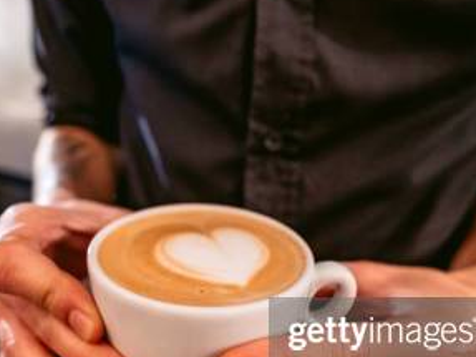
Query: I'm curious how long the coffee at [203, 256] is. Measure in centimeters. Number only.
Result: 9.4
Query: What's the camera's distance to the coffee at [203, 256] in centimeters? Number only.
Result: 30.0
